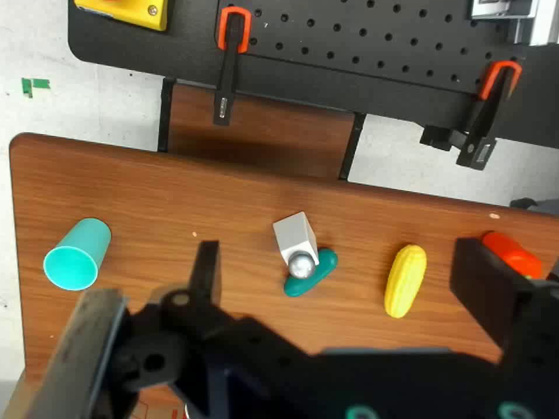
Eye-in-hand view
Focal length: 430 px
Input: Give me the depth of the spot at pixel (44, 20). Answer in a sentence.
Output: As far as I can tell, the spot at pixel (44, 20) is 1.059 meters from the camera.
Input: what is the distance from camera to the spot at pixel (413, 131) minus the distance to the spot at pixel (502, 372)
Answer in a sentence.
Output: In this image, the spot at pixel (413, 131) is behind the spot at pixel (502, 372) by roughly 1.163 meters.
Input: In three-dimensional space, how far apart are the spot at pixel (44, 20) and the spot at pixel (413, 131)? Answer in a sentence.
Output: From the spot at pixel (44, 20) to the spot at pixel (413, 131) it is 1.026 meters.
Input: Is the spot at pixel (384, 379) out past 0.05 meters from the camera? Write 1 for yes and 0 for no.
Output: 1
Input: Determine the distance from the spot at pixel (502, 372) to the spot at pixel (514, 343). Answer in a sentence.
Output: The real-world distance between the spot at pixel (502, 372) and the spot at pixel (514, 343) is approximately 0.014 meters.
